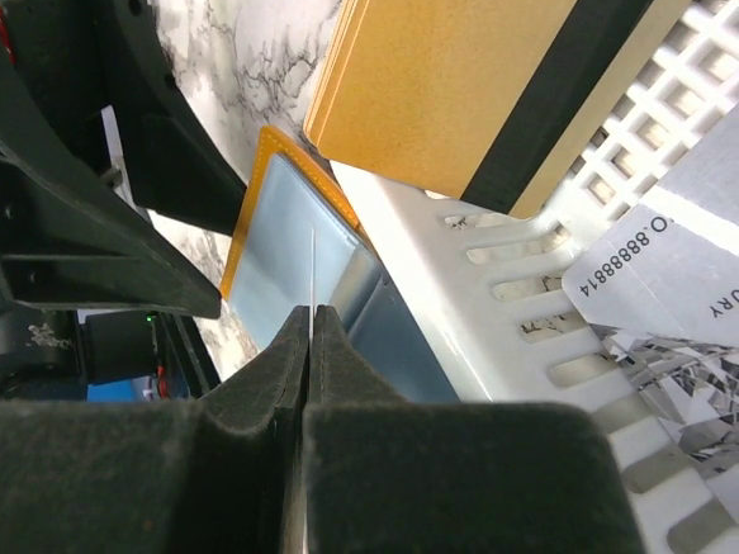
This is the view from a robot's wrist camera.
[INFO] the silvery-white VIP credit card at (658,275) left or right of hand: right
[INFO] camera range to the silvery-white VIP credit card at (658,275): 8.7 cm
